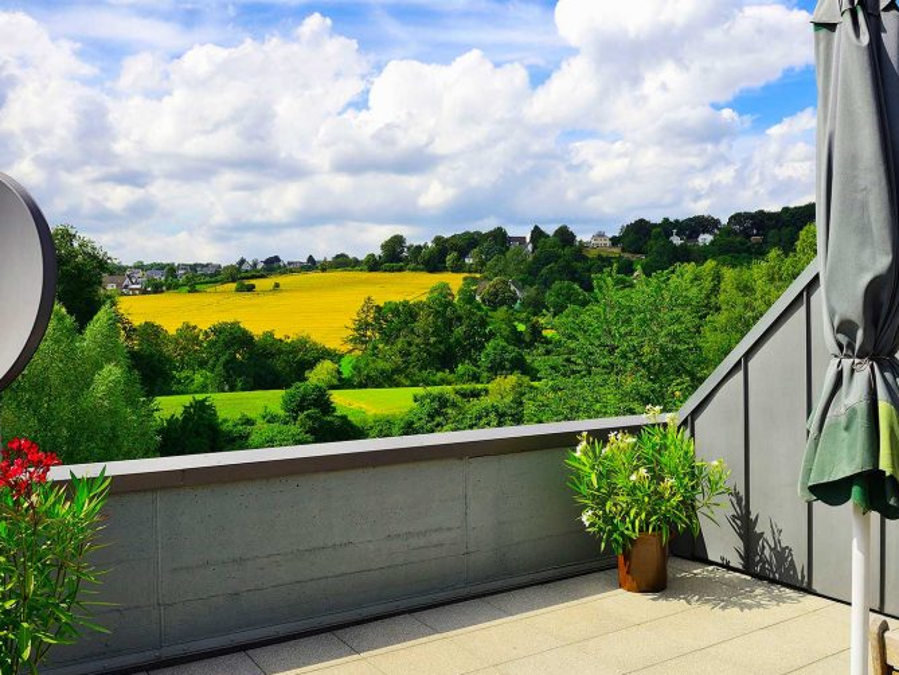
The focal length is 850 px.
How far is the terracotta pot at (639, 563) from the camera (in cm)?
487.5
